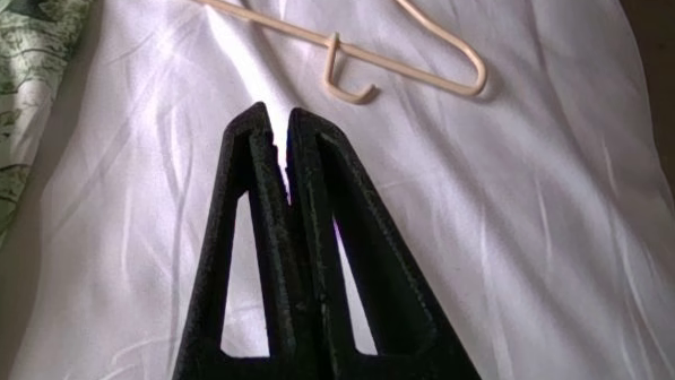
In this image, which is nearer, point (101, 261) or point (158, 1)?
point (101, 261)

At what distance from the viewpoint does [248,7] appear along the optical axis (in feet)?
1.150

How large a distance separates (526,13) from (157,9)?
7.19 inches

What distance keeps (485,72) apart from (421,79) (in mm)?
28

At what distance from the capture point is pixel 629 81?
0.388m

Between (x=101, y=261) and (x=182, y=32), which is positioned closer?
(x=101, y=261)

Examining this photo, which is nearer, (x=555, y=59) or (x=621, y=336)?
(x=621, y=336)

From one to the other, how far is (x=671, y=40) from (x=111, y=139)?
3.528 ft

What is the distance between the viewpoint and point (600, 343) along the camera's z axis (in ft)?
0.947

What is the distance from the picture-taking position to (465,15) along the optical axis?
1.195ft

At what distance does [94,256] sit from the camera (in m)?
0.275

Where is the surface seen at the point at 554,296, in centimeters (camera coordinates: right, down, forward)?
(8.0, 4.0, 29.2)

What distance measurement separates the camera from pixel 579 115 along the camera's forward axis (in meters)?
0.353

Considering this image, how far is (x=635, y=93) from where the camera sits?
1.271ft

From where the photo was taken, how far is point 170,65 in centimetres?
32.9

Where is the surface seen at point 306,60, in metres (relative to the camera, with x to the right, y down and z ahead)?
(-0.015, -0.060, 0.336)

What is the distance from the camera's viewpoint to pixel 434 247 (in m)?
0.291

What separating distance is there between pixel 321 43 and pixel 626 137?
150 mm

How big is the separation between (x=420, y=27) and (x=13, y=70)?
190 mm

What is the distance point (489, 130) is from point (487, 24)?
2.61 inches

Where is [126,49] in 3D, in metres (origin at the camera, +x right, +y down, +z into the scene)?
(-0.100, -0.067, 0.333)
